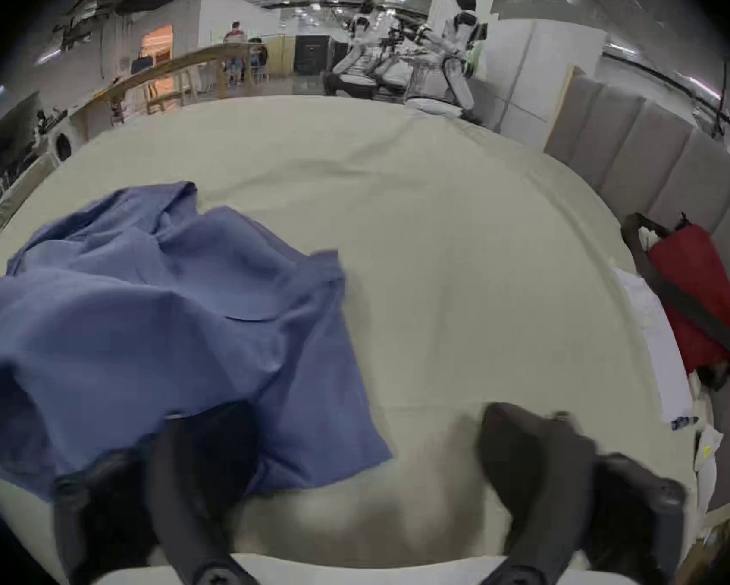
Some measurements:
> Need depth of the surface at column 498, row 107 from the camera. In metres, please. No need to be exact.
Somewhere near 2.09 metres.
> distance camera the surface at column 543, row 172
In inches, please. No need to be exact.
The camera is 15 inches from the surface at column 543, row 172.
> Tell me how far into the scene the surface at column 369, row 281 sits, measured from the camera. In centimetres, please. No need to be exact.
Around 14 centimetres.
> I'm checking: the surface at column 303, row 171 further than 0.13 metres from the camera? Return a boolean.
True
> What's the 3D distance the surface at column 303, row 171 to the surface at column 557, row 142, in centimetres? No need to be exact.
Approximately 85 centimetres.
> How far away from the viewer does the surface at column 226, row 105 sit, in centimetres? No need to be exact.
About 47 centimetres.
